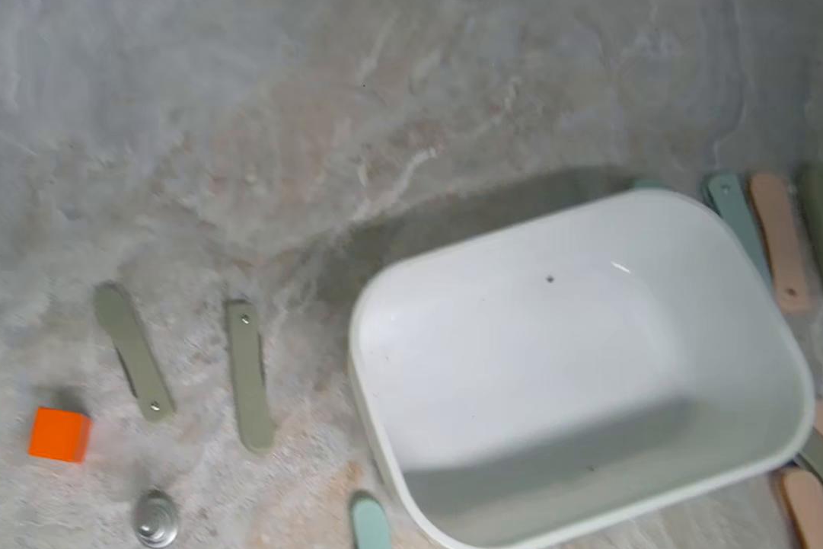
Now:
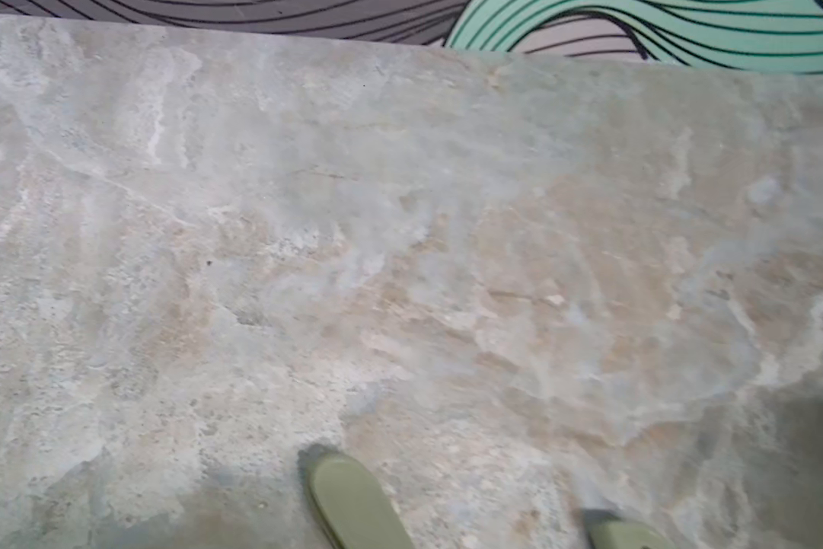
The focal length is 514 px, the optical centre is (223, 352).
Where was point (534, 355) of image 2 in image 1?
[228, 218]
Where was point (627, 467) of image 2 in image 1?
[259, 275]
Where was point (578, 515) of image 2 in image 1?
[226, 303]
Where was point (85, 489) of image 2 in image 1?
out of view
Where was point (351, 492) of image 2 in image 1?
[111, 304]
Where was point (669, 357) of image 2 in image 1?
[307, 209]
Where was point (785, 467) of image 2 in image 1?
[343, 266]
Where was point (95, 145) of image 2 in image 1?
out of view
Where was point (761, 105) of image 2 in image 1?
out of view
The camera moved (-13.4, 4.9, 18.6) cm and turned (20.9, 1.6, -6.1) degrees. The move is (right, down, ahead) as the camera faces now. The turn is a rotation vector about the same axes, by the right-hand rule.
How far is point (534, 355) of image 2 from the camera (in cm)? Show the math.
In image 1: (228, 218)
Lens distortion: small, but non-square pixels can throw off triangulation
Depth by eye ≈ 21.3 cm
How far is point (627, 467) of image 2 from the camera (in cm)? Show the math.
In image 1: (259, 275)
Lens distortion: small
Without the rotation = (259, 275) rotated by (-20.9, -1.6, 6.1) degrees = (243, 468)
Disparity in x = 243 − 627 = -384 px
Pixels from centre = 243 − 223 = 20 px
Depth = (focal length × move right − pixels from centre × move ahead) ÷ disparity = (514 × (-13.4) − 20 × 18.6) ÷ (-384) = (-6887.6 − 372) ÷ (-384) = -7259.6 ÷ (-384) = 18.9 cm
